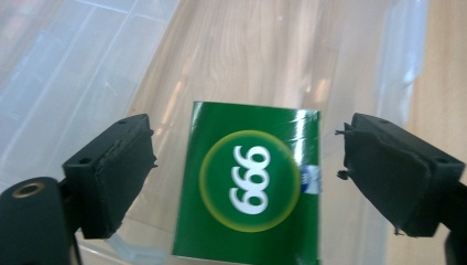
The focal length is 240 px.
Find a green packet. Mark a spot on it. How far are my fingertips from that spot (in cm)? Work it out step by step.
Where the fingertips would meet: pixel (255, 136), depth ≈ 11.2 cm
Green packet: pixel (248, 212), depth ≈ 12.6 cm
Forward = object depth - fingertip depth = 12.6 - 11.2 = 1.4 cm
Right of the fingertips ≈ -0.2 cm
Down from the fingertips ≈ 4.0 cm
Distance = sqrt(forward^2 + right^2 + down^2) = sqrt(1.4^2 + (-0.2)^2 + 4.0^2) = 4.2 cm
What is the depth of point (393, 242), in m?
0.192
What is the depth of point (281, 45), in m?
0.248
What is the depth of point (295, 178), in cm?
13.1
